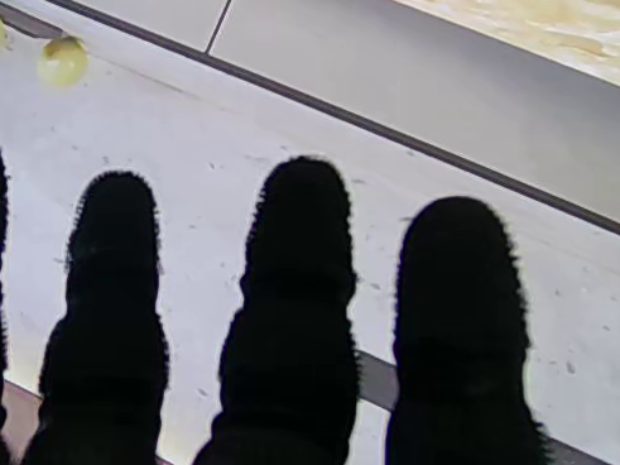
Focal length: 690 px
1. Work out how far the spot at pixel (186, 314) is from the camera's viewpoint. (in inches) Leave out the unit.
23.1
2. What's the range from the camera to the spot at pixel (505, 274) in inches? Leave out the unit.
4.7
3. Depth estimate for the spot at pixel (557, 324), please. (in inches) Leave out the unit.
24.8
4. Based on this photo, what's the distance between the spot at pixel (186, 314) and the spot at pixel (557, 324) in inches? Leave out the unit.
11.7
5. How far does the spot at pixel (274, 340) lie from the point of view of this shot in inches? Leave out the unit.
4.6
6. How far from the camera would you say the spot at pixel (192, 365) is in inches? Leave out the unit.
23.5
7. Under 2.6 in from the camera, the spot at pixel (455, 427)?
No.
